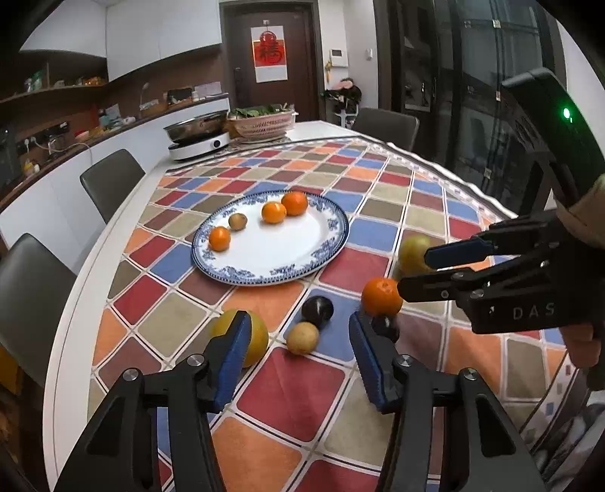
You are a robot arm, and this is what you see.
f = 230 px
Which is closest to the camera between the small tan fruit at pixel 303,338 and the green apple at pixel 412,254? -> the small tan fruit
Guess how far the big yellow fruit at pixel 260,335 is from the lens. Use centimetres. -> roughly 17.1 centimetres
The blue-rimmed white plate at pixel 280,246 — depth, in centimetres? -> roughly 29.9 centimetres
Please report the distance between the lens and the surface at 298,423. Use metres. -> roughly 0.143 metres
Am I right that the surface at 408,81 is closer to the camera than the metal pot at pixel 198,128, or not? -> no
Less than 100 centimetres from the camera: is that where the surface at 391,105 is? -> no
